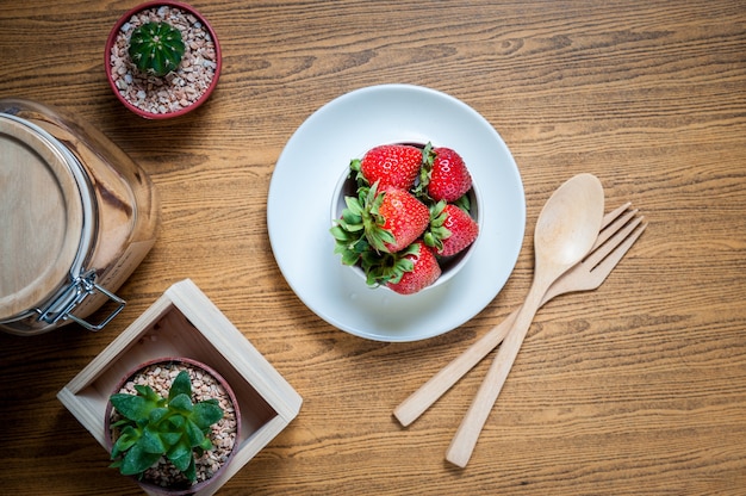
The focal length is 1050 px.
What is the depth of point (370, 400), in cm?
64.1
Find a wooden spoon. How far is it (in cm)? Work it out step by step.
Location: (551, 262)
Edge pixels: (453, 463), (591, 174)
Apparent size = sqrt((591 - 453)**2 + (463 - 174)**2) = 320 px
Physical size ~ 19.3 cm
Distance from the camera = focal length * physical size / apparent size = 1050 * 19.3 / 320 = 63.3 cm
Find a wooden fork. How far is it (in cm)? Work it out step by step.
Location: (570, 281)
Edge pixels: (398, 420), (641, 217)
Apparent size = sqrt((641 - 398)**2 + (420 - 217)**2) = 317 px
Physical size ~ 19.3 cm
Distance from the camera = focal length * physical size / apparent size = 1050 * 19.3 / 317 = 63.9 cm
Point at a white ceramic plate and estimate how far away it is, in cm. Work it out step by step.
Location: (319, 183)
Edge pixels: (298, 130), (491, 299)
Apparent size = sqrt((491 - 298)**2 + (299 - 130)**2) = 257 px
Physical size ~ 15.0 cm
Distance from the camera = focal length * physical size / apparent size = 1050 * 15.0 / 257 = 61.3 cm
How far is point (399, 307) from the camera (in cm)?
61.5
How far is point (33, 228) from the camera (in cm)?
53.0
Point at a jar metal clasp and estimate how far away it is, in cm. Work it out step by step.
Location: (76, 298)
Edge pixels: (37, 310), (123, 299)
Apparent size = sqrt((123 - 37)**2 + (310 - 299)**2) = 87 px
Physical size ~ 4.5 cm
Distance from the camera = focal length * physical size / apparent size = 1050 * 4.5 / 87 = 54.3 cm
